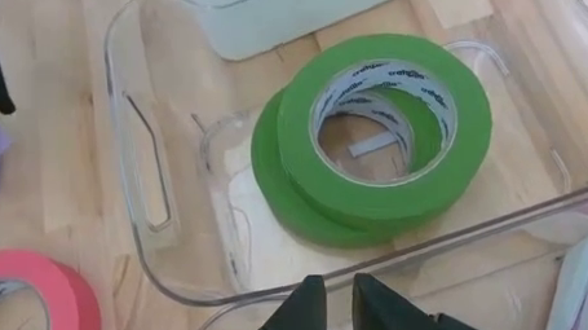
What's the actual width across the green tape roll at pixel (399, 62)?
A: 121mm
B: 266mm
C: 55mm
Answer:
A
Compute the depth of the green tape roll at pixel (399, 62) in camera coordinates.
A: 1101mm
B: 248mm
C: 523mm
Answer:
B
